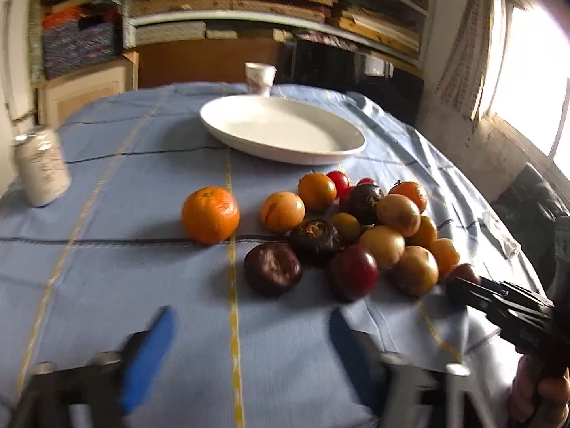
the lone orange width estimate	1.8 in.
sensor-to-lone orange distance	7.1 in.
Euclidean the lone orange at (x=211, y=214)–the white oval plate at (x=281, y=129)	10.6 in.
